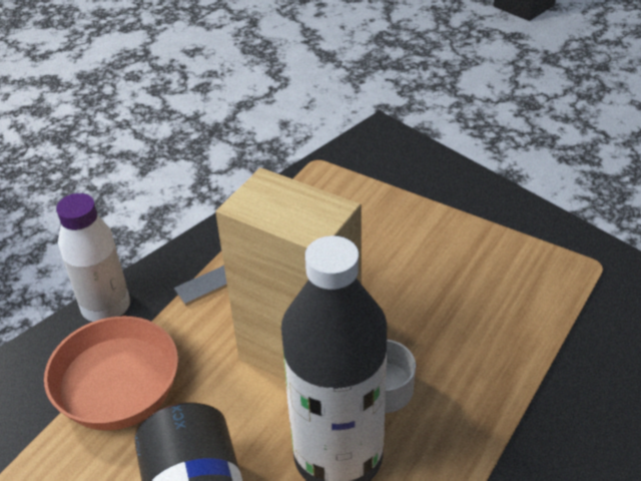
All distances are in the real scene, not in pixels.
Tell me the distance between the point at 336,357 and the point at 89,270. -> about 27 cm
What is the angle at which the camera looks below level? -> about 44°
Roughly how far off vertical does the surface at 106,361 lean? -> about 90°
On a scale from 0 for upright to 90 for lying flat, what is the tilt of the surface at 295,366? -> about 0°
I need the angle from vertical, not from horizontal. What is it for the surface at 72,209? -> about 90°
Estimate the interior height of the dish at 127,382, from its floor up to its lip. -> about 2 cm
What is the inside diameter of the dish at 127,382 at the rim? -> about 10 cm
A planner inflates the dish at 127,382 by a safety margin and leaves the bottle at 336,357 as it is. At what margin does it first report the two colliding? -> about 10 cm
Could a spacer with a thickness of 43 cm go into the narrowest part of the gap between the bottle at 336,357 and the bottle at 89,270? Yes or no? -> no
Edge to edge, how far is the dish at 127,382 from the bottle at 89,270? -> about 2 cm
